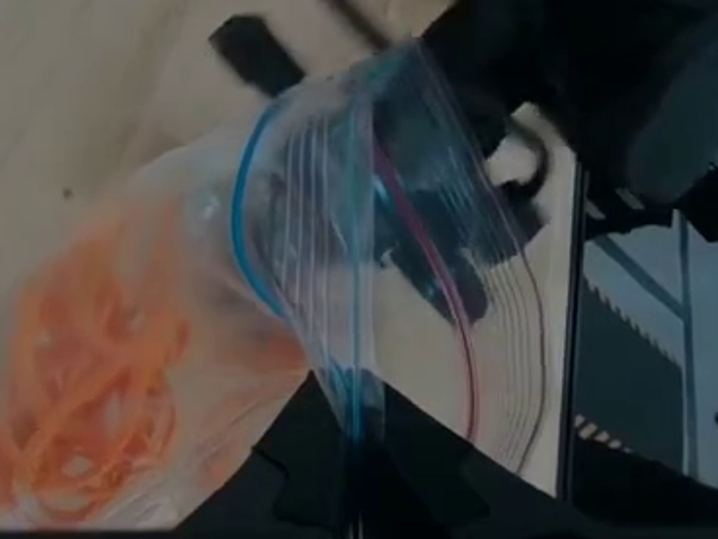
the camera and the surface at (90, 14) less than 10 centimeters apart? No.
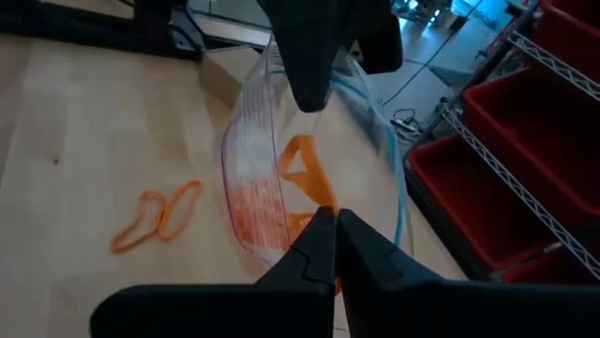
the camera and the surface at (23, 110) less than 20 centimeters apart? No.
